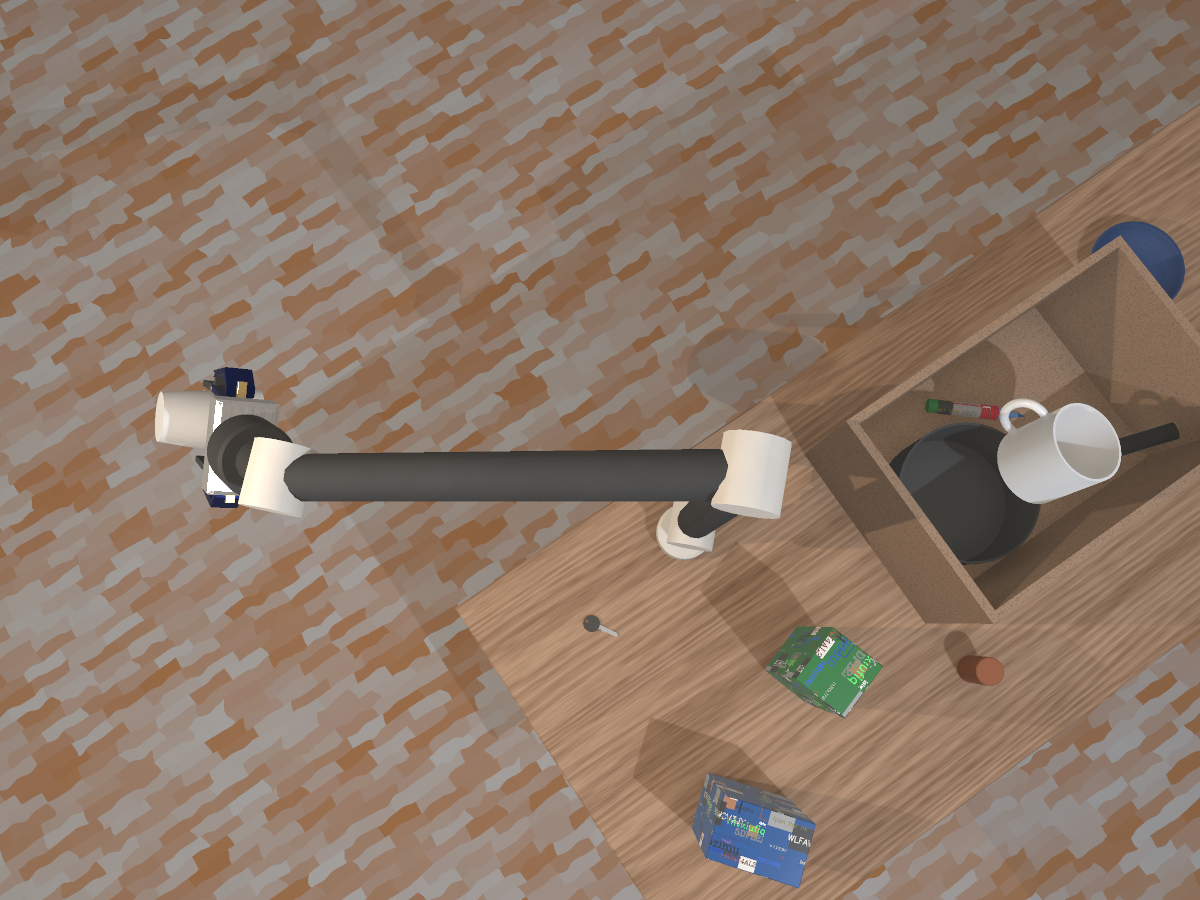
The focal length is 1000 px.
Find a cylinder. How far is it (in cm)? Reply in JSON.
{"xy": [980, 670], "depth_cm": 118.9}
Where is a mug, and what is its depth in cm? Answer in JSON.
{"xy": [1041, 456], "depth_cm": 110.0}
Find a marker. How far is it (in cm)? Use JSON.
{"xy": [966, 409], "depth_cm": 128.8}
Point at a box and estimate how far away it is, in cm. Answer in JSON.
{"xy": [752, 830], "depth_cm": 106.8}
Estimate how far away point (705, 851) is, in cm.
107.7
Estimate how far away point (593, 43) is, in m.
2.360
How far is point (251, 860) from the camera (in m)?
2.051
